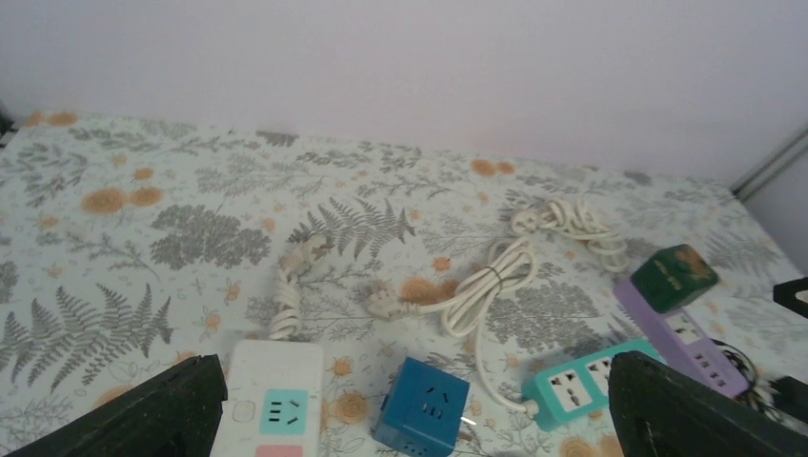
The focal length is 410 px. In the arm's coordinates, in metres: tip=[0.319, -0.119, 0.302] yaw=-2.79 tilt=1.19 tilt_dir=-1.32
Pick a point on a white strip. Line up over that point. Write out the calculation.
White strip: at (272, 400)
Where the gripper would land: below the image
Offset right in the image ~ -0.051 m
Offset up in the image ~ 0.082 m
Image right, in the arm's axes = (cos(yaw), sin(yaw)) = (cos(-2.79), sin(-2.79)) = (-0.939, -0.344)
Image up, in the arm's axes = (-sin(yaw), cos(yaw)) = (0.344, -0.939)
Move = offset right * image right + offset up * image up = -0.051 * (-0.939, -0.344) + 0.082 * (0.344, -0.939) = (0.076, -0.059) m
New position = tip + move = (0.319, -0.119) + (0.076, -0.059) = (0.395, -0.178) m
Length of the move = sqrt(0.076**2 + (-0.059)**2) = 0.096 m
Lined up before moving (within 0.02 m)? 0.096 >= 0.02, so no
